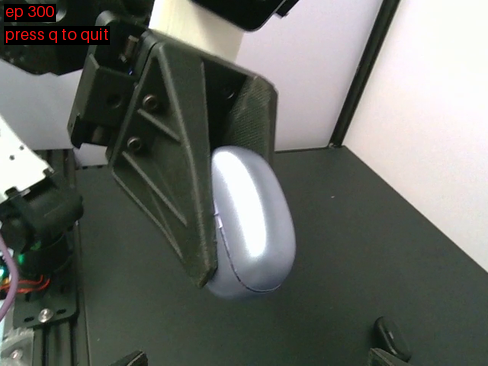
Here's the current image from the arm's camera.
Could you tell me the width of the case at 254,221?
29mm
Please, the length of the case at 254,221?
56mm
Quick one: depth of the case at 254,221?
119mm
